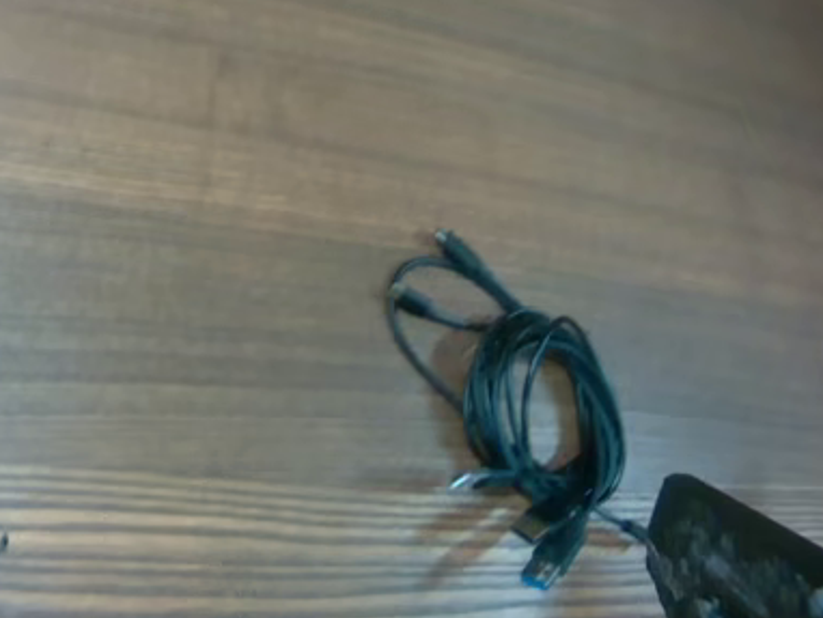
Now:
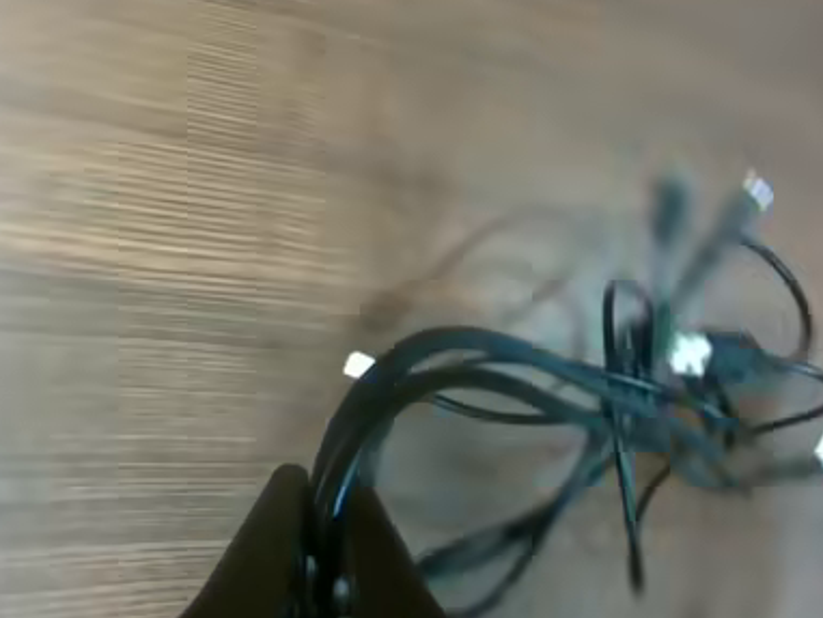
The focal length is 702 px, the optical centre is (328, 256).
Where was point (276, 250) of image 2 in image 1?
[213, 188]
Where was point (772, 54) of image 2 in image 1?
[586, 70]
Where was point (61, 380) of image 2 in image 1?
[59, 267]
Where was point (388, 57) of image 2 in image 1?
[284, 70]
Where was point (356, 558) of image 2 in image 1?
on the gripper
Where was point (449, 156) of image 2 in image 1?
[337, 131]
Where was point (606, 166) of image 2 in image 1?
[463, 140]
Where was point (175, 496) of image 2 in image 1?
[147, 353]
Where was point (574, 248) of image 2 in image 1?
[447, 194]
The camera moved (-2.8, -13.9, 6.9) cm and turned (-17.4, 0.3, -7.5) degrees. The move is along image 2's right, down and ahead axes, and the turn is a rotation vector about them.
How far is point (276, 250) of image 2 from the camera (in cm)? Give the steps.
Same point in image 1: (213, 188)
Lens distortion: small
With the camera's turn undone = (213, 188) rotated by (17.4, -0.3, 7.5) degrees = (225, -57)
Parallax in y = -57 - 250 = -307 px
Pixels from centre = -57 - 256 = -313 px
Depth = (focal length * move down - pixels from centre * move ahead) / parallax = (702 * (-13.9) - (-313) * 6.9) / (-307) = (-9757.8 - (-2159.7)) / (-307) = -7598.1 / (-307) = 24.7 cm
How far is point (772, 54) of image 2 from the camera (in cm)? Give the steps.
Same point in image 1: (586, 70)
Lens distortion: small
With the camera's turn undone = (586, 70) rotated by (17.4, -0.3, 7.5) degrees = (656, -143)
Parallax in y = -143 - 54 = -197 px
Pixels from centre = -143 - 256 = -399 px
Depth = (focal length * move down - pixels from centre * move ahead) / parallax = (702 * (-13.9) - (-399) * 6.9) / (-197) = (-9757.8 - (-2753.1)) / (-197) = -7004.7 / (-197) = 35.6 cm
